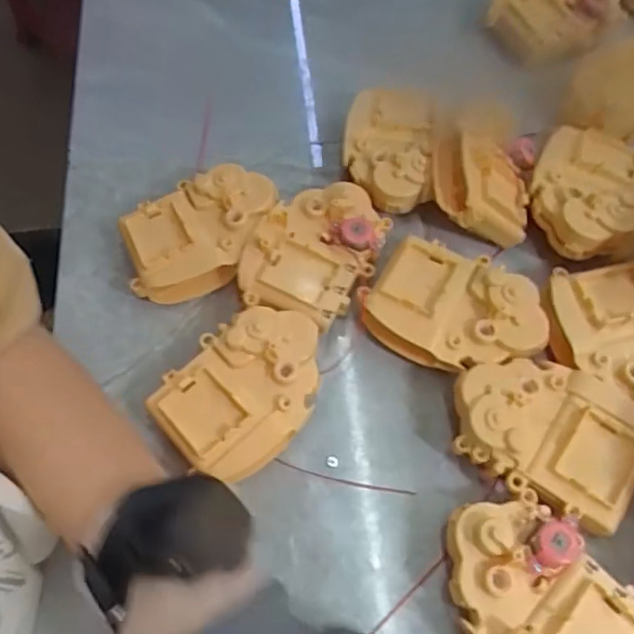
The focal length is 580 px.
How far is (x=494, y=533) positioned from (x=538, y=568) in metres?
0.026

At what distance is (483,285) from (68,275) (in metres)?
0.261

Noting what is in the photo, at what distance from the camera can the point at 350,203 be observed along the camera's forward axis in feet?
1.182

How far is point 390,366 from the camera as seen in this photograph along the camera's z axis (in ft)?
1.155

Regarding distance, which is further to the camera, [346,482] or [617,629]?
[346,482]

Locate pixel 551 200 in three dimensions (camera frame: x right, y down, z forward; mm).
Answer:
(150, -75, 371)

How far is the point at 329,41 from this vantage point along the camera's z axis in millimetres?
522

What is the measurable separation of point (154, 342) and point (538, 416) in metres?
0.229

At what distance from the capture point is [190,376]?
31.2cm

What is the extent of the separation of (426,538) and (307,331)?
0.128 meters

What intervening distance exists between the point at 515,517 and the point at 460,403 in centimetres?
6.2

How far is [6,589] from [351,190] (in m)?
0.280

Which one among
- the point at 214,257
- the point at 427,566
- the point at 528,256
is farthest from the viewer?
the point at 528,256

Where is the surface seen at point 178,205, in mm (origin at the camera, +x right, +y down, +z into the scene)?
(-89, -72, 371)

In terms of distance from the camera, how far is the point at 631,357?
32.4cm

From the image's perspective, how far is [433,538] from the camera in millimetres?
307

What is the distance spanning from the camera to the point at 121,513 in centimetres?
21.9

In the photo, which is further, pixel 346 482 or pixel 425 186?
pixel 425 186

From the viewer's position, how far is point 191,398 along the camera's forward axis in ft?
1.019

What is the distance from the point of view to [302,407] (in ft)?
1.023

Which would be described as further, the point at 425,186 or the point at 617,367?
the point at 425,186

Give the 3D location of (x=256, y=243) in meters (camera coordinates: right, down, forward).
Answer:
(-0.036, -0.044, 0.345)

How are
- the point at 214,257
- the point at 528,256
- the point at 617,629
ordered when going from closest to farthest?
the point at 617,629 < the point at 214,257 < the point at 528,256
